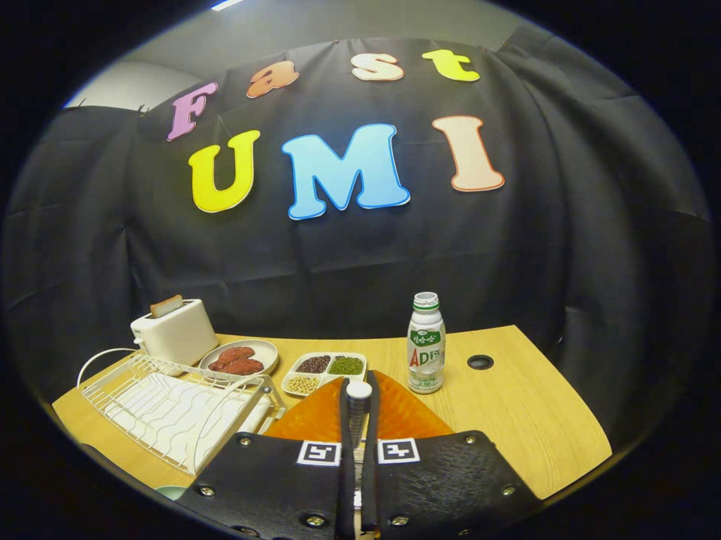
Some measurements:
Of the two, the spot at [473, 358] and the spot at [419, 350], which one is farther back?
the spot at [473, 358]
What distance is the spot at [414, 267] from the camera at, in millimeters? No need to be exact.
652 millimetres
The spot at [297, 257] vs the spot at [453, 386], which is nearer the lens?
the spot at [453, 386]
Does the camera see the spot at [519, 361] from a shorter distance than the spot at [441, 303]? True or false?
true
